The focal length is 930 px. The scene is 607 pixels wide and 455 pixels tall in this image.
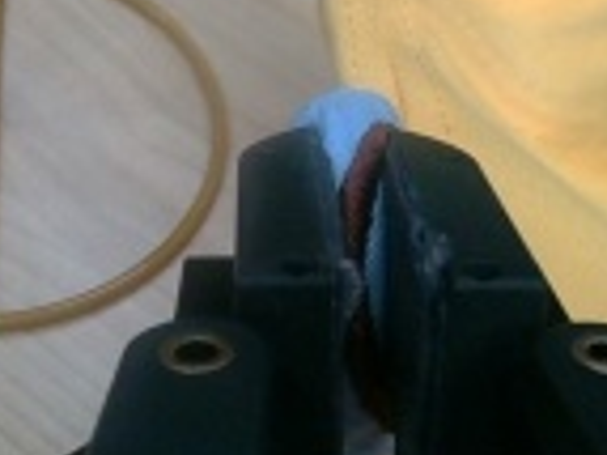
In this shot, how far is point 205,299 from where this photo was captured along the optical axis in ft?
0.29

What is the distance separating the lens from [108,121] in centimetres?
32.0

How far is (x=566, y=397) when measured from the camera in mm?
69

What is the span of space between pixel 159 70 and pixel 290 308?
0.27m

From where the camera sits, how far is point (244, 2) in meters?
0.37

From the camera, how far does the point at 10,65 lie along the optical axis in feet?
1.06

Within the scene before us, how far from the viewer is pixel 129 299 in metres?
0.28

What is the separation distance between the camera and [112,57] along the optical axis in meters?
0.34

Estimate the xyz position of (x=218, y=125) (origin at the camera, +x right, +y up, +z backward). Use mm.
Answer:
(-30, 37, -327)

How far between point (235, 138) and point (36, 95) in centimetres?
7.2

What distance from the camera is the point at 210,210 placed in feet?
1.01

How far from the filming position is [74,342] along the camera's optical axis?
27.4cm

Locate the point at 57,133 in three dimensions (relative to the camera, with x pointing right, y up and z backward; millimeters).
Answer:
(-85, 32, -312)

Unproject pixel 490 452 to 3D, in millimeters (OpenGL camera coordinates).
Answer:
(16, -19, -83)

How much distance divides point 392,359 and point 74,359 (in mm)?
196

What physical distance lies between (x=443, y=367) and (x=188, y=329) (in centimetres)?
2.2
